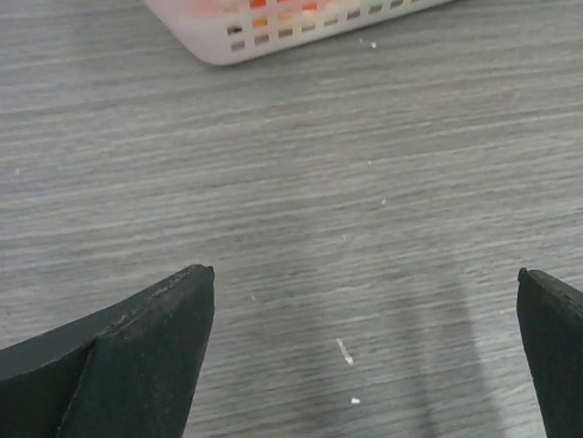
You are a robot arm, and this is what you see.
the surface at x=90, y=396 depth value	90 mm.
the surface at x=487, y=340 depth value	186 mm.
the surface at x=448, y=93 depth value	232 mm.
